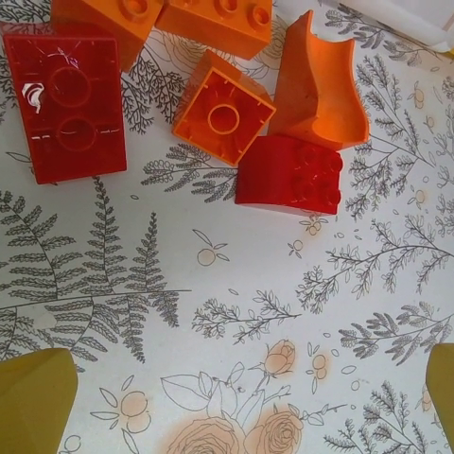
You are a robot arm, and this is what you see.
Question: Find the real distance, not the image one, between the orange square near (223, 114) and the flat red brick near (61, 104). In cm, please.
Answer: Close to 6.1 cm.

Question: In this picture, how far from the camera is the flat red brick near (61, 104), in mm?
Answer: Maybe 120 mm.

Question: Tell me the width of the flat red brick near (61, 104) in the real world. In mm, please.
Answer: About 32 mm across.

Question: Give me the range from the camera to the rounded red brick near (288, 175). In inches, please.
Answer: 6.6 in from the camera.

